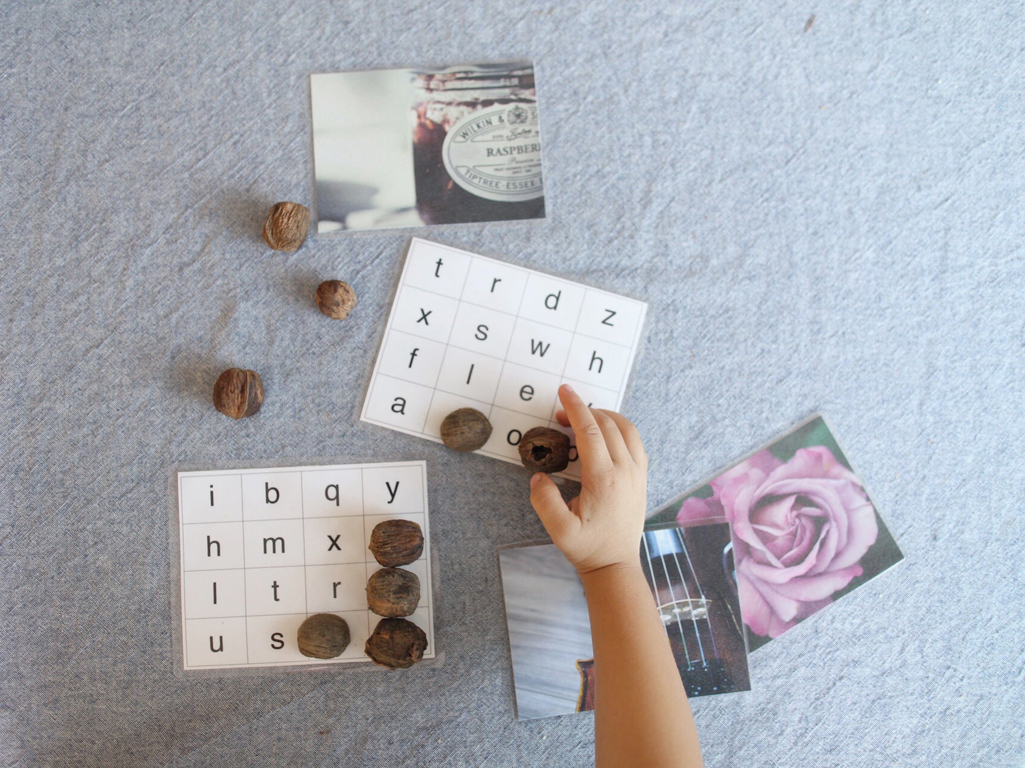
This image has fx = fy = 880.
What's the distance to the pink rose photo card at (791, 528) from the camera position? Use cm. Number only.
54.9
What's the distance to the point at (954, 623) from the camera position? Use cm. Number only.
55.3
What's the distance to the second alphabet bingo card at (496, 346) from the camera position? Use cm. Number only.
54.9
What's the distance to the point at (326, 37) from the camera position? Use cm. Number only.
56.3
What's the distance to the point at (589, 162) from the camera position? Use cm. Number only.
55.8
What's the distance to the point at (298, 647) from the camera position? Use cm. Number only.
53.4
